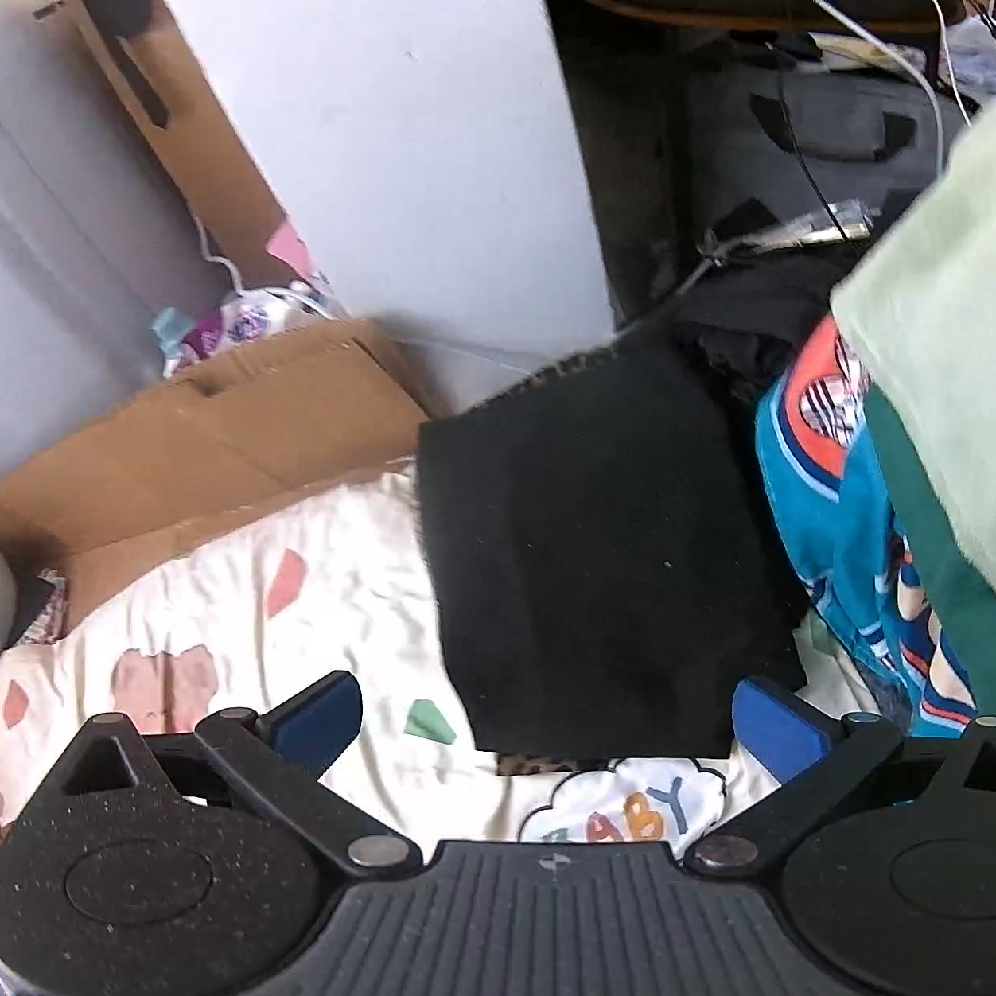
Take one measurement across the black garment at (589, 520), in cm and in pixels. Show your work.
Actual size ≈ 33.8 cm
Edges: (544, 383), (666, 756)
Apparent size = √((666 − 544)² + (756 − 383)²) = 392 px
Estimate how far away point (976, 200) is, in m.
0.166
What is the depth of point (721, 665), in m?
0.438
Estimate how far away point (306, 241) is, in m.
0.415
